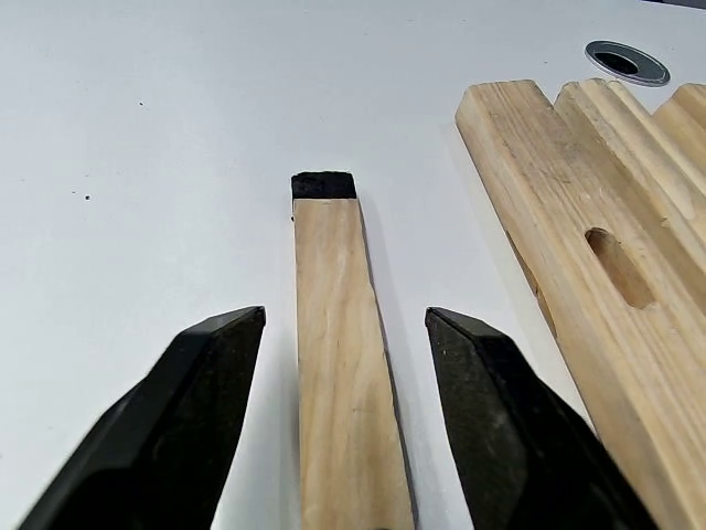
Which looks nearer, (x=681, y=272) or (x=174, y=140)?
(x=681, y=272)

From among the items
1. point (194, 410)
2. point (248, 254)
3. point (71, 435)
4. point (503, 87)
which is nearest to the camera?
point (194, 410)

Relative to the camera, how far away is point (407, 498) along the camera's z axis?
0.289ft

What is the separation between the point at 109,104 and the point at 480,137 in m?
0.191

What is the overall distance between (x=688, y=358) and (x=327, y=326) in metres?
0.115

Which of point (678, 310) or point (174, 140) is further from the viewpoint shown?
point (174, 140)

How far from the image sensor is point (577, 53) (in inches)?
10.07

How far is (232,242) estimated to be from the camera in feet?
0.444

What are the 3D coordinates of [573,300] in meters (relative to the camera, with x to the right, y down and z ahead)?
(0.076, 0.004, 0.115)

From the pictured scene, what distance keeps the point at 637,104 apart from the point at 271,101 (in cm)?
19.2

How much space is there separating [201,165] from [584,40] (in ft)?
1.044

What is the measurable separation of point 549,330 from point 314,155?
13.1cm

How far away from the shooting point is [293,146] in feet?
0.554

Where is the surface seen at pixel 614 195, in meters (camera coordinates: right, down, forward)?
(0.110, -0.039, 0.141)

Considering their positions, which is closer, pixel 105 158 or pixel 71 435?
pixel 71 435

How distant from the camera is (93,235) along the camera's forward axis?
13.2 centimetres

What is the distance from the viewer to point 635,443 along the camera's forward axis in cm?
9.5

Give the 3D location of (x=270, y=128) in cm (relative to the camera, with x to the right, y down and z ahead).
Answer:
(-4.3, -8.3, 17.4)

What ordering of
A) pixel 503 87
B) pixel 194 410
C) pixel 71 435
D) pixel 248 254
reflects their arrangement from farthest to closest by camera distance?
pixel 503 87, pixel 248 254, pixel 71 435, pixel 194 410

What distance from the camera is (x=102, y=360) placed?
108 millimetres

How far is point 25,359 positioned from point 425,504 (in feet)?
0.430

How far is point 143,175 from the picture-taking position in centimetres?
15.1

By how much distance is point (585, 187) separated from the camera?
0.468ft
